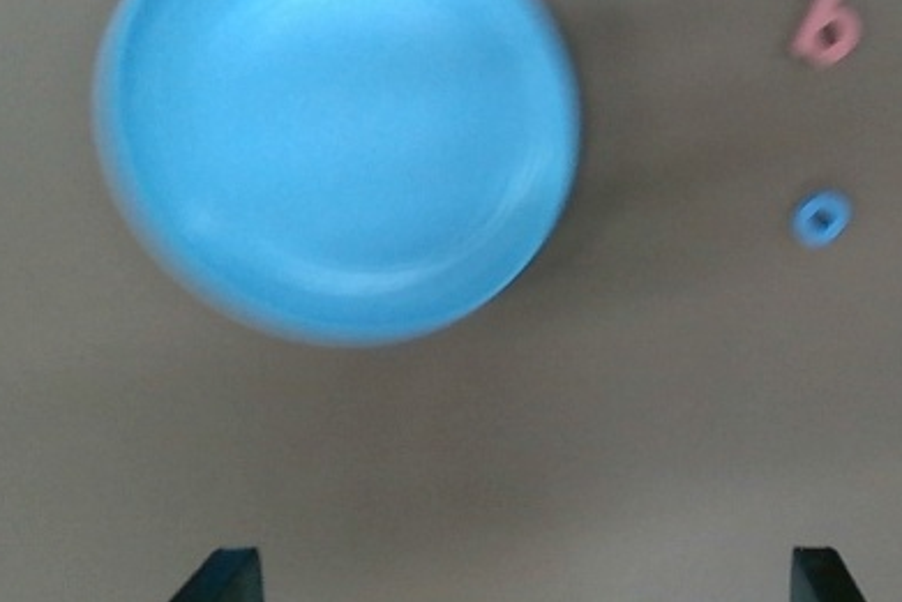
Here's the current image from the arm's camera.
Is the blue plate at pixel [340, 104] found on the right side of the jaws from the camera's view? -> no
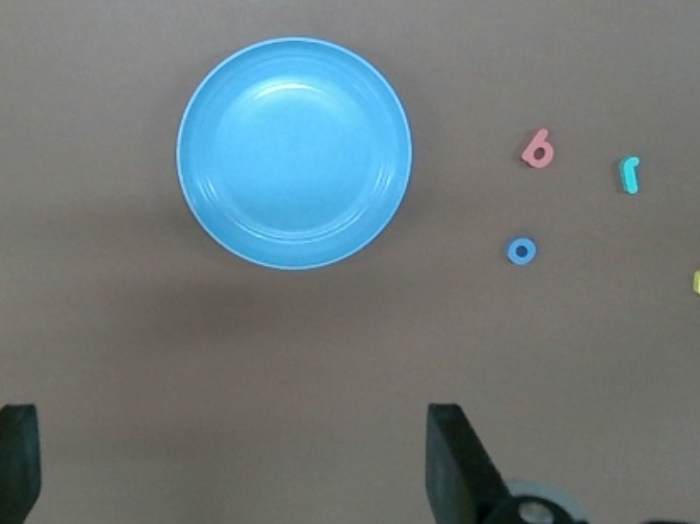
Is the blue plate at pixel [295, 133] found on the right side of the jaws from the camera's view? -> yes
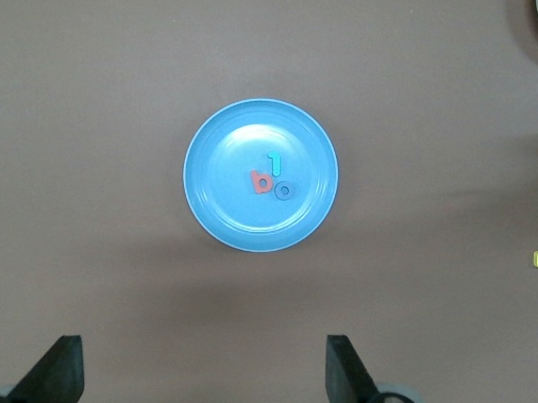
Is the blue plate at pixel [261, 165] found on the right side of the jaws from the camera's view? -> yes
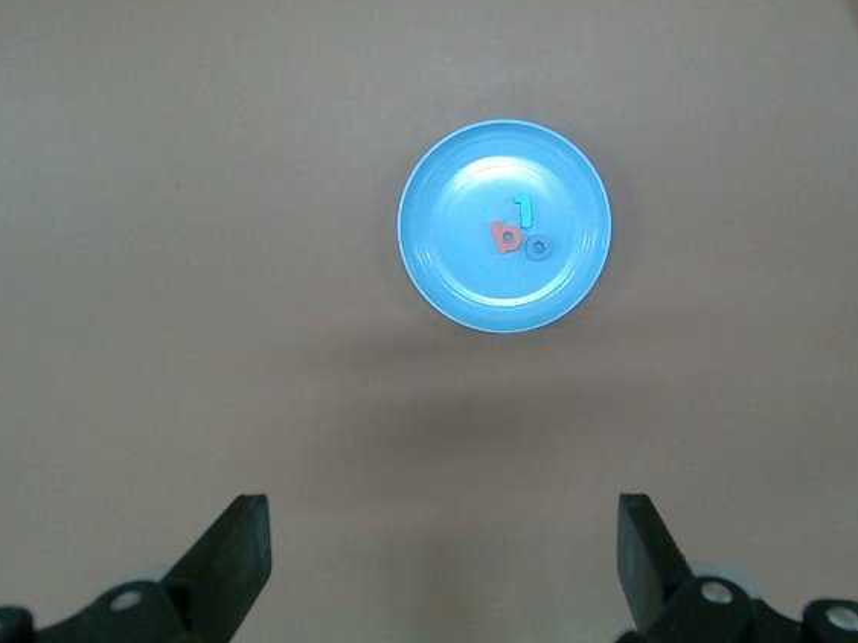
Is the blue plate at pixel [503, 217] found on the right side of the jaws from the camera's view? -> yes
